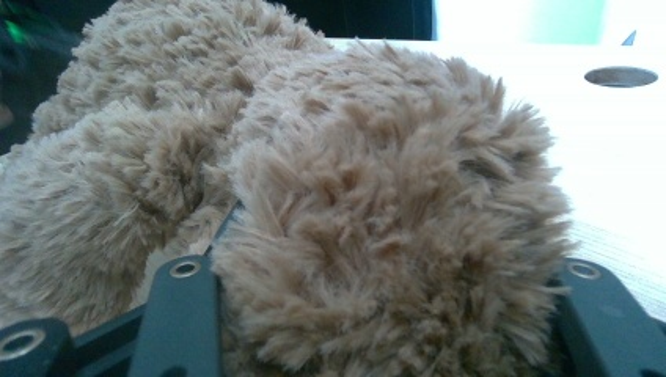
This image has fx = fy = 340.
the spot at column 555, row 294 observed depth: 65mm
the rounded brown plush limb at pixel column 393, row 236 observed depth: 67mm
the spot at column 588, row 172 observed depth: 204mm
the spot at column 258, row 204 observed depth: 72mm
